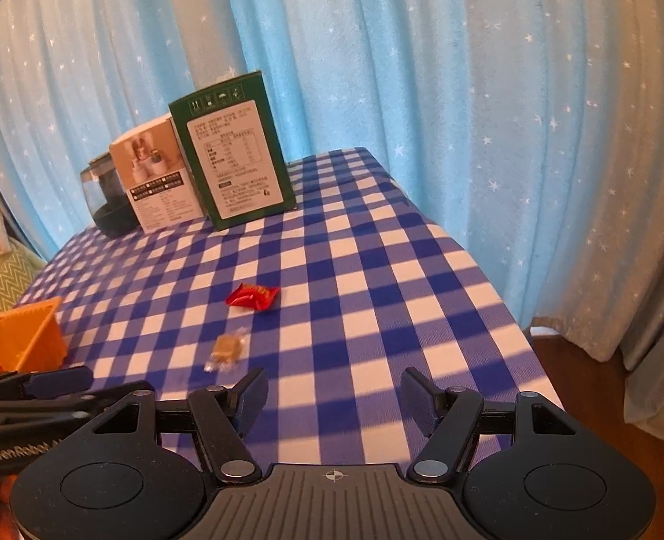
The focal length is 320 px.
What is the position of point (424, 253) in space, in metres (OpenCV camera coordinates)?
(0.094, -0.018, 0.328)

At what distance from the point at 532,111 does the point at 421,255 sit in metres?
0.509

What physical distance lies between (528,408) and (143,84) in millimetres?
926

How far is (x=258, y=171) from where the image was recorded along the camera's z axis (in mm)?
422

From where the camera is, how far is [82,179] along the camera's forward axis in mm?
502

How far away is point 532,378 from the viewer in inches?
7.54

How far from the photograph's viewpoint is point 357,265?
33.1 centimetres

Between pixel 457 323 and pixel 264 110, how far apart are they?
0.333 metres

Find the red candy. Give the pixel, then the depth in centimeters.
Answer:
(253, 296), 30.5 centimeters

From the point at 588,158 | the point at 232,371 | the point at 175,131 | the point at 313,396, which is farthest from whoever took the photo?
the point at 588,158

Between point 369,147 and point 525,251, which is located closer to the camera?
point 369,147

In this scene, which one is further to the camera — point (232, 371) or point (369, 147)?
point (369, 147)

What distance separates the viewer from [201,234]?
0.456 metres

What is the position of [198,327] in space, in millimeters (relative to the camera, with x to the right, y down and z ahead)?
(-133, 56, 305)

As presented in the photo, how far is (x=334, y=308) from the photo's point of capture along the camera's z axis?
0.291 m

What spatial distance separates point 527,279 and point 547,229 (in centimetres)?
15.9

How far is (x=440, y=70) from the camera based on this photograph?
0.557 meters

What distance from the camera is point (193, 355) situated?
277 mm
